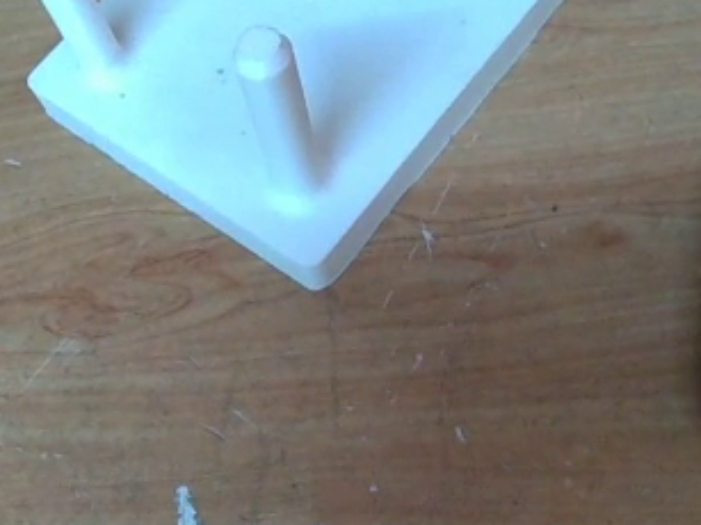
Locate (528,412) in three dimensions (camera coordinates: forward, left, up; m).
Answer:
(0.229, -0.044, -0.038)

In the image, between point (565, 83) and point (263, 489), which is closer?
point (263, 489)

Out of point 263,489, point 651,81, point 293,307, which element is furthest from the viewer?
point 651,81

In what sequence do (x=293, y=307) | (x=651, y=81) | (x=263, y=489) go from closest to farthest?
(x=263, y=489)
(x=293, y=307)
(x=651, y=81)

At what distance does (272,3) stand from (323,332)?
10.6 cm

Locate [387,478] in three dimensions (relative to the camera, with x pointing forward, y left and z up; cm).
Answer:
(22.5, -0.9, -5.5)

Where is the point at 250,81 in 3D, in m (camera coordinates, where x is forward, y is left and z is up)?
(0.197, 0.023, 0.040)

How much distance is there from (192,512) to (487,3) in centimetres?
16.7

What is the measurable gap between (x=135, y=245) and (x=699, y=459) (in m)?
0.162

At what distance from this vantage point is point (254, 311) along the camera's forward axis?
0.818ft

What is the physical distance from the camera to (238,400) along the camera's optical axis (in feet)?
0.780

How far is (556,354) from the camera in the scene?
0.772ft

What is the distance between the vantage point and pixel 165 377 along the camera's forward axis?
9.56 inches

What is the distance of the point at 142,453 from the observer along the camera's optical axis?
0.766ft

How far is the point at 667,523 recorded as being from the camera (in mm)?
214

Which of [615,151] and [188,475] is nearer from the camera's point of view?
[188,475]

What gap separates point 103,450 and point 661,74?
0.191m

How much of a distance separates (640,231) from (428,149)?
61 millimetres

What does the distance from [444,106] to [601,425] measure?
9.5 centimetres

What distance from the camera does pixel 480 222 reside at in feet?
0.835

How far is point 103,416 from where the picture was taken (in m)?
0.239

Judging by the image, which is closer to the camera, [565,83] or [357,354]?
[357,354]

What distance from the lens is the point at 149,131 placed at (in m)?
0.263
